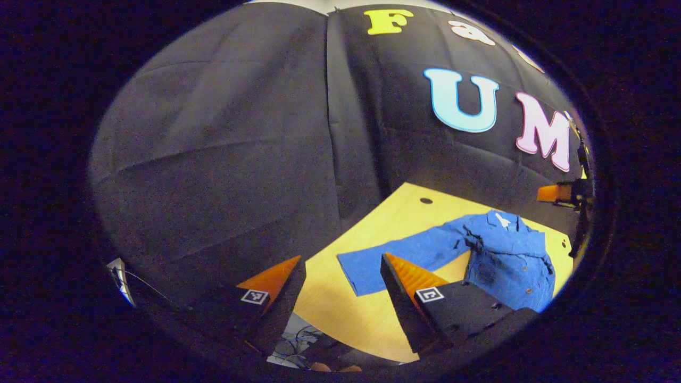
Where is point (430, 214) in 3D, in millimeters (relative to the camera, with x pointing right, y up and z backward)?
(304, -73, -516)

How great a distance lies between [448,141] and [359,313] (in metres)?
0.744

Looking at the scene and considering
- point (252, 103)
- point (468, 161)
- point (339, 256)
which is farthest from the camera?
point (468, 161)

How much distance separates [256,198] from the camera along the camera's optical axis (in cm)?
58.8

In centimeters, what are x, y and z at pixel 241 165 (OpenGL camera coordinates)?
(-34.5, 11.8, -51.4)

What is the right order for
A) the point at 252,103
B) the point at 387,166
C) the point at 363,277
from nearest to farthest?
the point at 363,277
the point at 252,103
the point at 387,166

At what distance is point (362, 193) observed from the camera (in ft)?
3.158

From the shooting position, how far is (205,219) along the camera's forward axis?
44.3 centimetres

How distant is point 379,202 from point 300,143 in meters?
0.585

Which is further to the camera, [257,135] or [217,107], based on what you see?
[257,135]

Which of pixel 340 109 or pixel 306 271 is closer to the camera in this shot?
pixel 306 271

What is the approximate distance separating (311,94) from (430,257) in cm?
81.8

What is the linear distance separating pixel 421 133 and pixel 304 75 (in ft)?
1.985

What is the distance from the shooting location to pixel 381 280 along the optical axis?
0.290m

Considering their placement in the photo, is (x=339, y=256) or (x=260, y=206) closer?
(x=339, y=256)

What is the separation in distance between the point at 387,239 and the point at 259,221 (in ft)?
1.590

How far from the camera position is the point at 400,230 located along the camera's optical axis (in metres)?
0.447

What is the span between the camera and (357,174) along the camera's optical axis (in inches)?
35.70

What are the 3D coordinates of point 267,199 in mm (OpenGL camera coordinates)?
(-286, -19, -625)

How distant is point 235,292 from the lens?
0.068 m

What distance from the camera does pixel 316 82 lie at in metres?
0.629

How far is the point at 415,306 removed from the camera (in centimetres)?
6.5

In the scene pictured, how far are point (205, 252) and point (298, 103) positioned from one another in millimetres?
767
